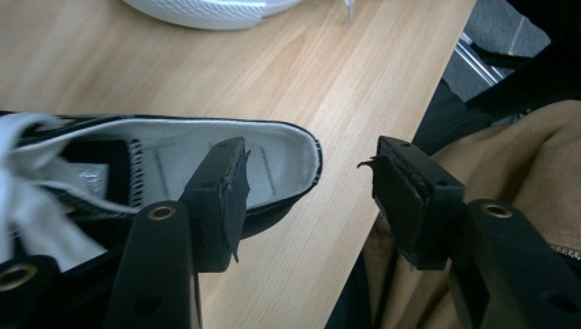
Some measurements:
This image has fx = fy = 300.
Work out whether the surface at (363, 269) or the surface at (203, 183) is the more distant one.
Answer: The surface at (363, 269), by depth.
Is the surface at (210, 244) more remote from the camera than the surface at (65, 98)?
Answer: Nope
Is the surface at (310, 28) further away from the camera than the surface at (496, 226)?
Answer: Yep
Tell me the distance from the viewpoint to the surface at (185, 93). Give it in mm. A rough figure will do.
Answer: 190 millimetres.
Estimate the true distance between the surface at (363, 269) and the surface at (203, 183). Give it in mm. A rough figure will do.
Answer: About 236 millimetres.
